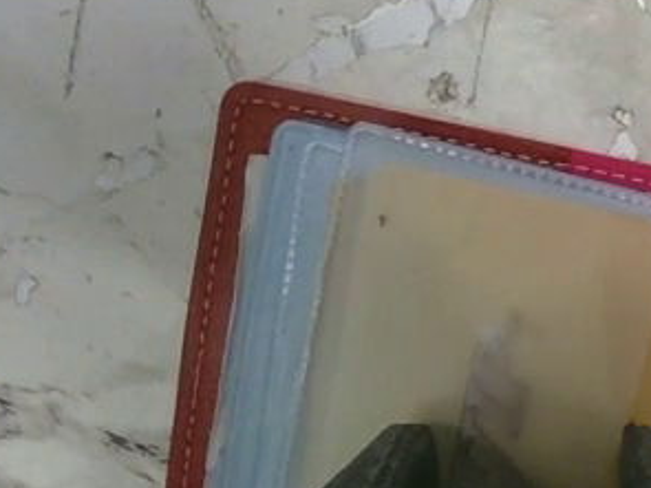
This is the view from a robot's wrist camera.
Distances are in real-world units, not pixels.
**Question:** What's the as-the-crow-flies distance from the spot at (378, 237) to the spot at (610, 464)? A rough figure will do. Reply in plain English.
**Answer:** The distance from the spot at (378, 237) to the spot at (610, 464) is 2 inches.

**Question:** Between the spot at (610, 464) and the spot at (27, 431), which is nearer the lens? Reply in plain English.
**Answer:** Of the spot at (27, 431) and the spot at (610, 464), the one in front from the camera's view is the spot at (610, 464).

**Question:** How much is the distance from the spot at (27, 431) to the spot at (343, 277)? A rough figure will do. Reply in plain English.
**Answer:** distance from the spot at (27, 431) to the spot at (343, 277) is roughly 3 inches

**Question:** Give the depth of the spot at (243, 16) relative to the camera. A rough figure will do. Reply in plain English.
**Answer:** The estimated depth of the spot at (243, 16) from the camera is 7 inches.

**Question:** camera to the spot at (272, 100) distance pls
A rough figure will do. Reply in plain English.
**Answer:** The camera is separated from the spot at (272, 100) by 7 inches.

